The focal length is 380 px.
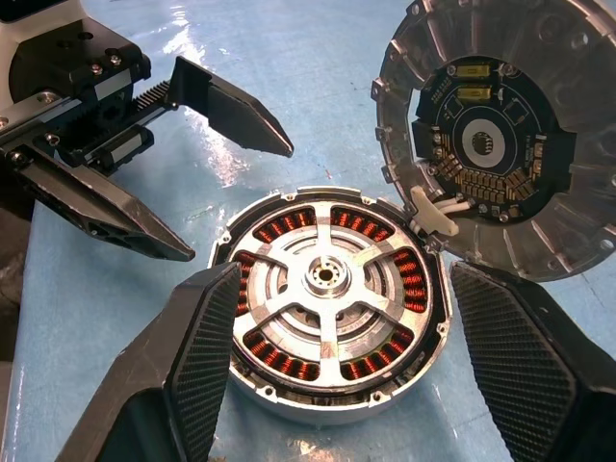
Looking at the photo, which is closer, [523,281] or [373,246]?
[523,281]

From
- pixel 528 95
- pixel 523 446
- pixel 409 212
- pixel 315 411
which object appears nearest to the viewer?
pixel 523 446

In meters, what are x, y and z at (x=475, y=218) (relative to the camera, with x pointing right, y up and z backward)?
(0.061, 0.005, -0.133)

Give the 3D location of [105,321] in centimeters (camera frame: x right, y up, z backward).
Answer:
(-8.9, -4.1, -17.1)

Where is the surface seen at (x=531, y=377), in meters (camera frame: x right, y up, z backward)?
(0.042, -0.027, -0.068)

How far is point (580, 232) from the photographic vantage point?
0.10 metres

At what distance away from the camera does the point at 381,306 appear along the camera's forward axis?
0.464ft

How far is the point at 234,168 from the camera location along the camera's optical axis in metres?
0.23

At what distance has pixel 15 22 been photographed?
0.15 m

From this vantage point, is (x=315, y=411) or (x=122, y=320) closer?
(x=315, y=411)

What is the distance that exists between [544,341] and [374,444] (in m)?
0.10

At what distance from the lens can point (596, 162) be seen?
0.09m

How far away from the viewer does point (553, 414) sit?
6.3 cm

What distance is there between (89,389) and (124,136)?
4.50 inches

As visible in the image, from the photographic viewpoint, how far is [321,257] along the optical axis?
153mm

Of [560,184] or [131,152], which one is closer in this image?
[560,184]

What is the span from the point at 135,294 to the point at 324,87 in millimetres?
191

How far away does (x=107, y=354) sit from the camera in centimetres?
16.2

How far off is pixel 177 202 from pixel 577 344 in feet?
0.63

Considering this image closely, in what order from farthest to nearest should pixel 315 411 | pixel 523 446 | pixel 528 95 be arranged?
pixel 315 411 > pixel 528 95 > pixel 523 446

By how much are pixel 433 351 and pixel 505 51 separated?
9.5 centimetres

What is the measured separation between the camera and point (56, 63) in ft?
0.48

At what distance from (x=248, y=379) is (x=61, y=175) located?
0.10 metres
